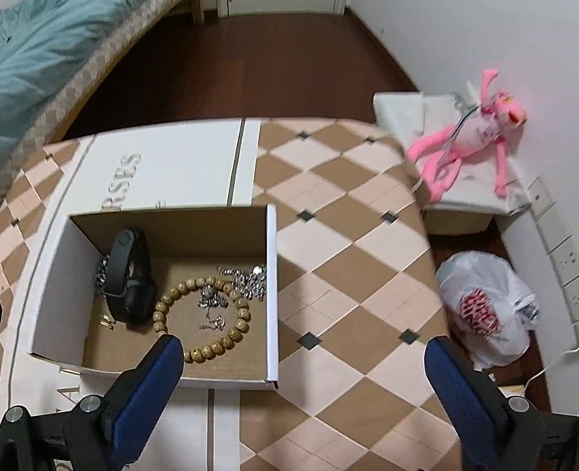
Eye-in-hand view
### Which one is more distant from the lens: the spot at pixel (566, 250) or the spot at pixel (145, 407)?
The spot at pixel (566, 250)

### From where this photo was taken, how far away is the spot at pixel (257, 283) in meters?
Approx. 0.26m

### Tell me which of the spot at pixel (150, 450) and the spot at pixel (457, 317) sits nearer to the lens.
The spot at pixel (150, 450)

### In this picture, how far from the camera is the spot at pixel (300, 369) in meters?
Approx. 0.22m

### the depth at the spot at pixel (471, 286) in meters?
Approx. 0.60m

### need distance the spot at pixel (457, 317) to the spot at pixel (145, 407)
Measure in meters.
Approx. 0.67m

